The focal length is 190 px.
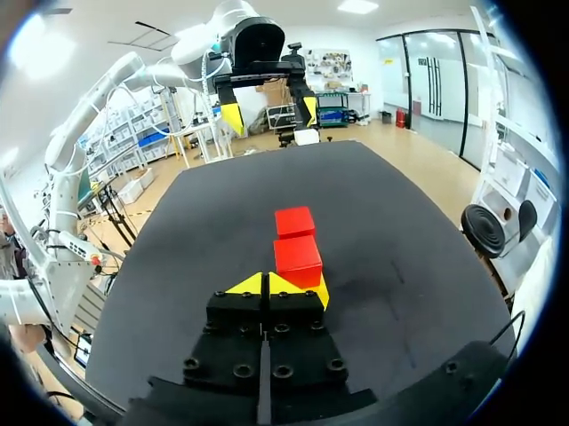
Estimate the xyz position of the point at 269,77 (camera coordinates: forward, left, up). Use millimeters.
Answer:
(228, 4, 189)

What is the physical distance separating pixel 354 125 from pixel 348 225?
158.42 inches

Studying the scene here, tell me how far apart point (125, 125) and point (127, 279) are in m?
4.832

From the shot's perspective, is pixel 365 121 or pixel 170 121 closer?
pixel 170 121

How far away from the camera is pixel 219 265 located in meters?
0.275

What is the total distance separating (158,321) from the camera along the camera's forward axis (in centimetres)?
19.5

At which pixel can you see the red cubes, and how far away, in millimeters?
(296, 251), 129 millimeters

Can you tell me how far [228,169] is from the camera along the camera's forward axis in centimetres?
56.6

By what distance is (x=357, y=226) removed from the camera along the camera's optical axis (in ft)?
0.959

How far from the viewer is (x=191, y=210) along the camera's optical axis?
1.361 feet

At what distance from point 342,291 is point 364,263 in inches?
2.18

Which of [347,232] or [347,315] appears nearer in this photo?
[347,315]

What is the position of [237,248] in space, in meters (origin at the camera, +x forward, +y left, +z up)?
(0.300, 0.056, -0.068)

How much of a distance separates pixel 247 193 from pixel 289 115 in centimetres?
338.5

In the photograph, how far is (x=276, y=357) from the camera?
0.156 feet

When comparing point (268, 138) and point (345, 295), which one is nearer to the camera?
point (345, 295)

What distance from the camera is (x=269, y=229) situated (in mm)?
326

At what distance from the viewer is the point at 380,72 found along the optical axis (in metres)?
3.214
